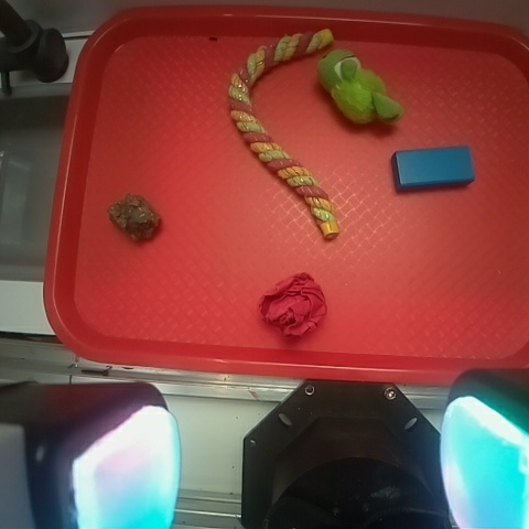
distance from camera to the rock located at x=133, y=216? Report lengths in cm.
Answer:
Roughly 27.7 cm
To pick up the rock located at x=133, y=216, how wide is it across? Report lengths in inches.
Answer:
Roughly 1.5 in
